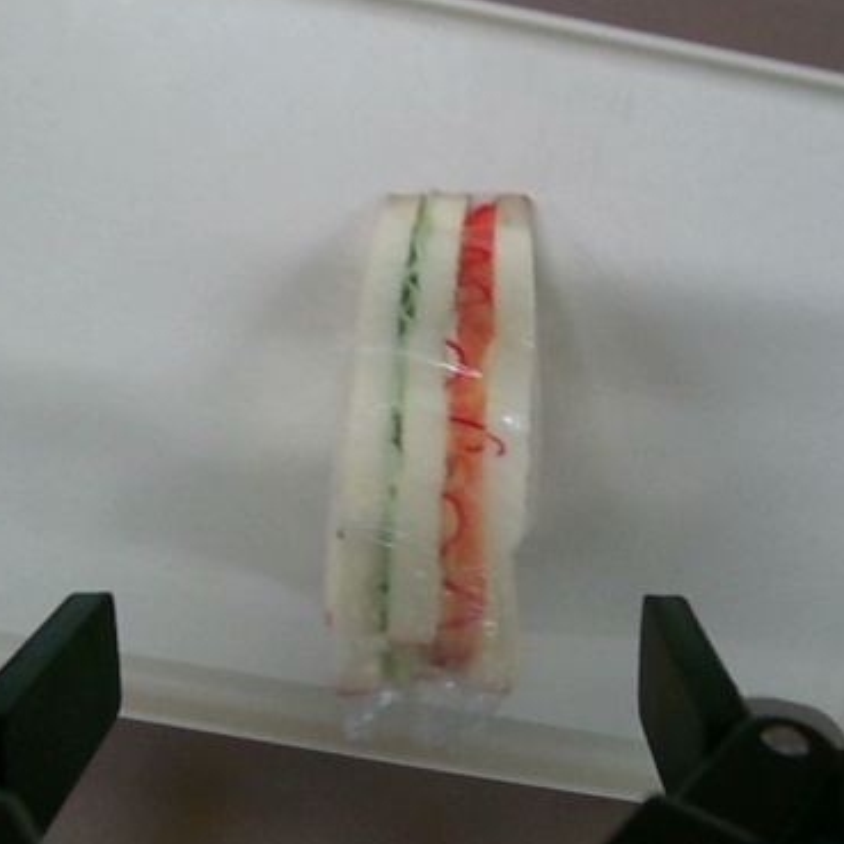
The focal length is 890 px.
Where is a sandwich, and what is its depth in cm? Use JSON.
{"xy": [435, 440], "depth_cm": 23.8}
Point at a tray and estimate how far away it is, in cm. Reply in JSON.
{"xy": [58, 220], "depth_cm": 29.0}
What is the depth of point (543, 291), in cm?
29.4
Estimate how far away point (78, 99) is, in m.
0.28
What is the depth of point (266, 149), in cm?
28.4
